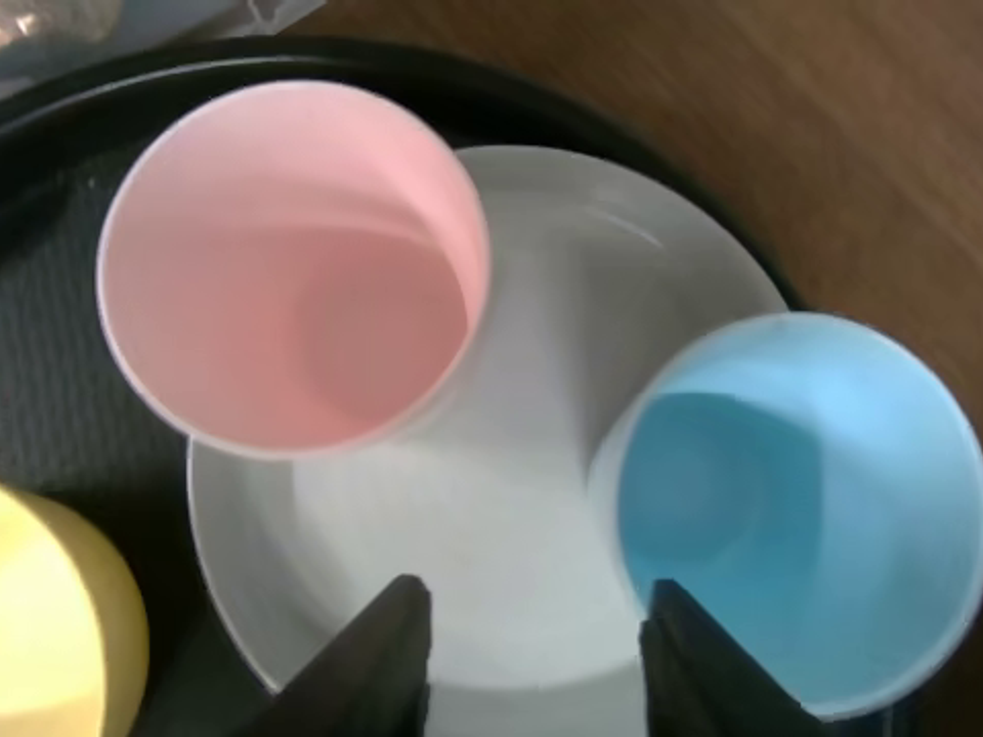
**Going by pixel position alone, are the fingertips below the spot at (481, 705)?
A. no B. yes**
A.

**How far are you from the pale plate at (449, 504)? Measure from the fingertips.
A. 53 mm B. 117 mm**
B.

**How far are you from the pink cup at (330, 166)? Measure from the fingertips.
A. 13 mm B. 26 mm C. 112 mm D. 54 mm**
C.

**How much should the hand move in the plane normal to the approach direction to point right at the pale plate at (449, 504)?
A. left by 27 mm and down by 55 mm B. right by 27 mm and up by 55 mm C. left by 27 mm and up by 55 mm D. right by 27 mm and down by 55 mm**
A.

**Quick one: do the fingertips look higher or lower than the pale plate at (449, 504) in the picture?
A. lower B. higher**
A.

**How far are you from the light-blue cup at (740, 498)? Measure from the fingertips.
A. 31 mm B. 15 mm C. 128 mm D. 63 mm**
C.

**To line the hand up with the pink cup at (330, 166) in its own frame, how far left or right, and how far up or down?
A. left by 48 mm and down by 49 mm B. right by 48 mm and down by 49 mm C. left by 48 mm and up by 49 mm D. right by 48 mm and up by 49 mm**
C.

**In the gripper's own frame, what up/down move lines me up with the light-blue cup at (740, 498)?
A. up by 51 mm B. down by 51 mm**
B.

